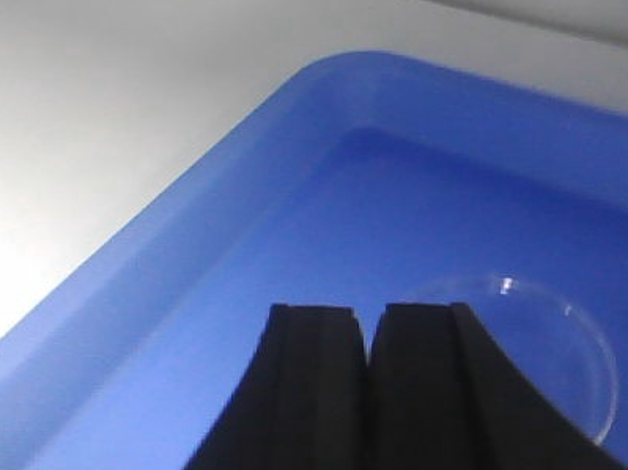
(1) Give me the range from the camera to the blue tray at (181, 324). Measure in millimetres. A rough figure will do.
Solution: about 300 millimetres
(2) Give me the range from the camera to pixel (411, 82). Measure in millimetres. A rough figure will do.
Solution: about 345 millimetres
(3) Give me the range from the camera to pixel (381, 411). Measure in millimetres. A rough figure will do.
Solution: about 86 millimetres
